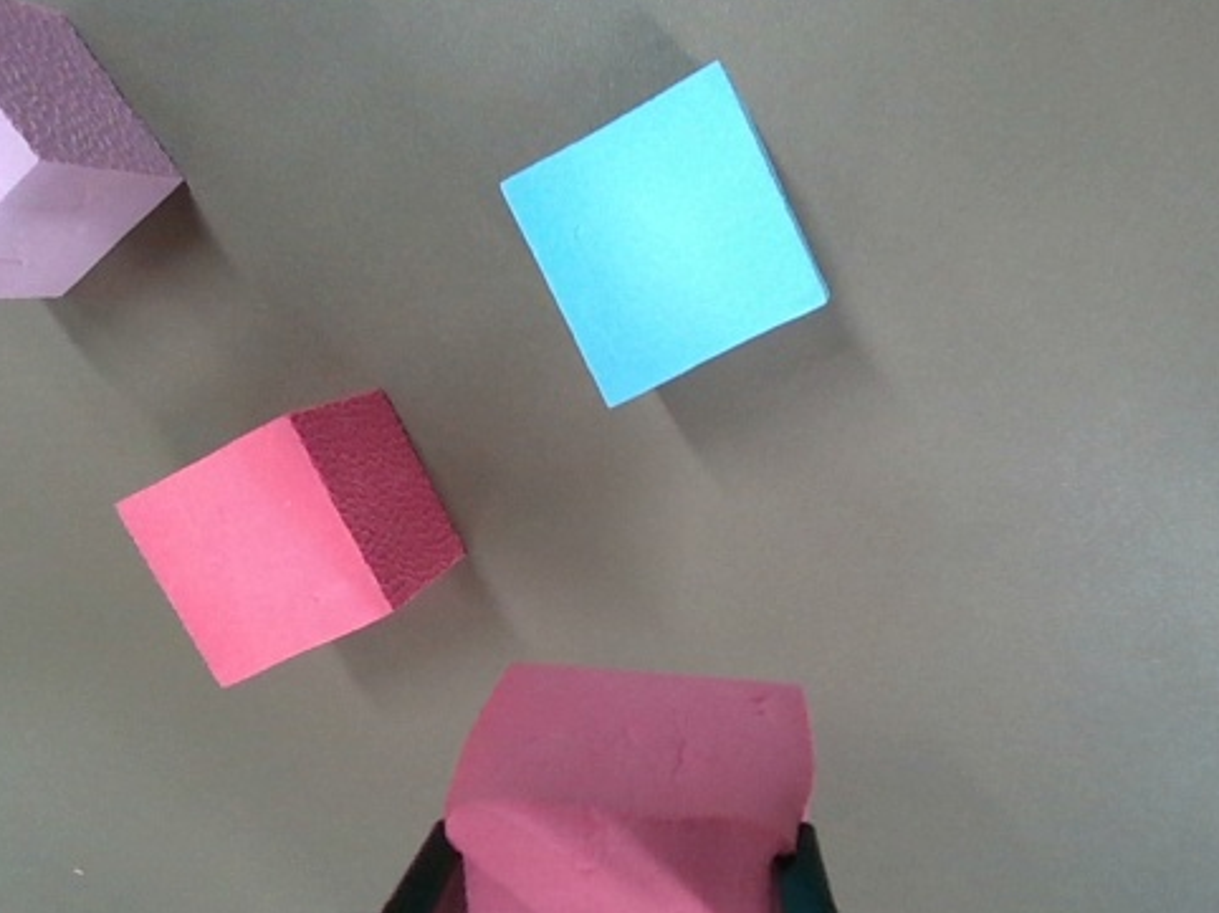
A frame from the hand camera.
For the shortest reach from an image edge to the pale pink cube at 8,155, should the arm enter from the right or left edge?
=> left
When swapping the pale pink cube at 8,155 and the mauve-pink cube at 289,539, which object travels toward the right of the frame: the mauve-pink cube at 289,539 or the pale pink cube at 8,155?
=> the pale pink cube
